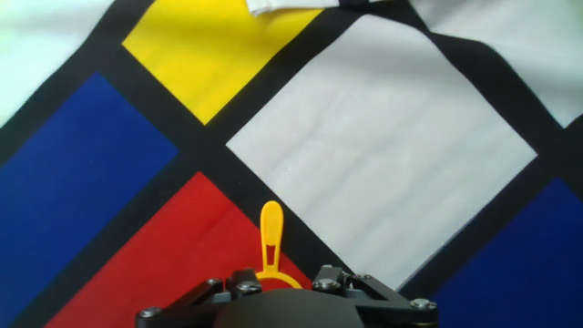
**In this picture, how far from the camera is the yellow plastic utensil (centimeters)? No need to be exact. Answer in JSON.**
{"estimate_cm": 30}

